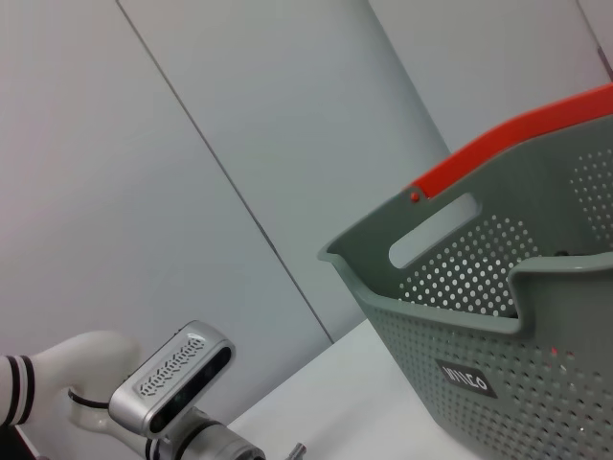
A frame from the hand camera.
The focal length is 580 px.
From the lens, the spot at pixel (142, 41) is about 815 mm away.
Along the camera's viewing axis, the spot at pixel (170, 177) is 825 mm out.
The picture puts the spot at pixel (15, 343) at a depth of 772 mm.
